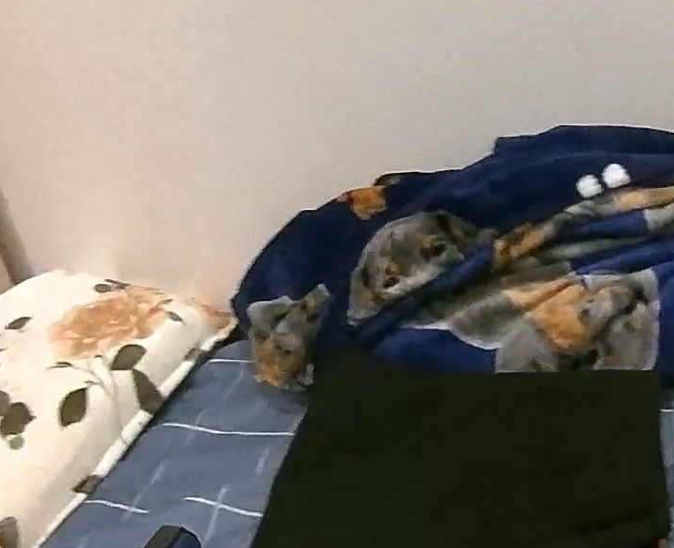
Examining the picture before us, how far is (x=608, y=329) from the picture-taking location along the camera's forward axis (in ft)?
1.40

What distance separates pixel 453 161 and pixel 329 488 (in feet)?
1.23

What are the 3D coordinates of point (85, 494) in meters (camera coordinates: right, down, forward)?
(-0.284, 0.224, 0.567)

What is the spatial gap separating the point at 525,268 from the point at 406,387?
0.14 meters

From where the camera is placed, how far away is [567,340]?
1.408 ft

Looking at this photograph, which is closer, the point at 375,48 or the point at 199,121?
the point at 375,48

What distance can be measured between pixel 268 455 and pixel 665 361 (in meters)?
0.36

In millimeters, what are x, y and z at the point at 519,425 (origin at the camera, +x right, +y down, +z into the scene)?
(132, 110, 400)

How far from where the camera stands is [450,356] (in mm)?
478

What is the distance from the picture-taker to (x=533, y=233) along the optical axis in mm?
469

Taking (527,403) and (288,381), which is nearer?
(527,403)

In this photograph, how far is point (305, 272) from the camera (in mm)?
589

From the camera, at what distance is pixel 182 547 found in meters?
0.10

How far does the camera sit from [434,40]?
1.915 ft

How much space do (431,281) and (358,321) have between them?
7.6cm

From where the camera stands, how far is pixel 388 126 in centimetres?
64.2

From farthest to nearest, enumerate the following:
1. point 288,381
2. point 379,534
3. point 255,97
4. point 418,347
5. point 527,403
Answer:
point 255,97
point 288,381
point 418,347
point 527,403
point 379,534

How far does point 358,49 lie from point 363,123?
8.6 centimetres

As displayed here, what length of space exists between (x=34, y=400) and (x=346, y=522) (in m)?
0.43

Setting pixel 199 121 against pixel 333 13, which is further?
pixel 199 121

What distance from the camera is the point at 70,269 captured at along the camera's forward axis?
95.1cm

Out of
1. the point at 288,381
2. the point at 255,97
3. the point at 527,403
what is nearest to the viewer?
the point at 527,403

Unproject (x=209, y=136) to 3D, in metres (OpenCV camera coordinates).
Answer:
(-0.169, -0.180, 0.740)
